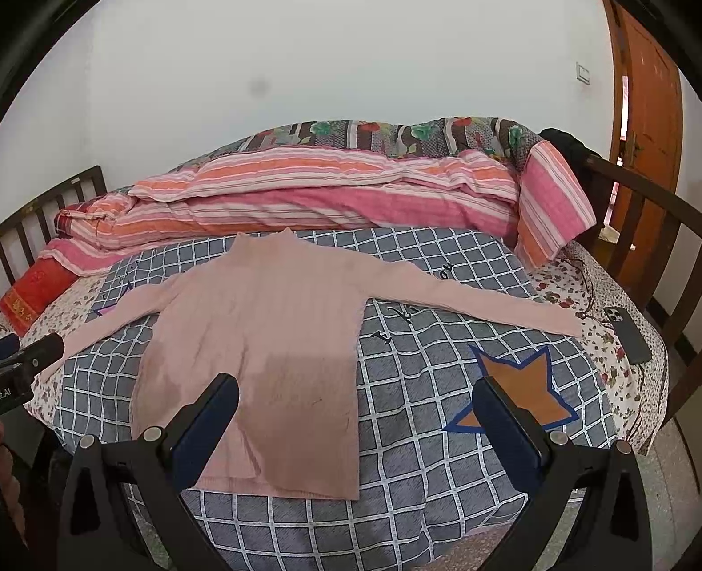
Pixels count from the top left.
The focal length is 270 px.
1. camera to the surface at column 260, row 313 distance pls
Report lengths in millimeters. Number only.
413
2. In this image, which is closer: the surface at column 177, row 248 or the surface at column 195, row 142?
surface at column 177, row 248
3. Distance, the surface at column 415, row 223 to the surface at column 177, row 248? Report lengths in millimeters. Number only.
575
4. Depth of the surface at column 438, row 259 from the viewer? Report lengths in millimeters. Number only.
532
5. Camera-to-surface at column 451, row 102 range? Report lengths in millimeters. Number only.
664
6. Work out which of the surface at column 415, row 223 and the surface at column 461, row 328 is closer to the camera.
surface at column 461, row 328
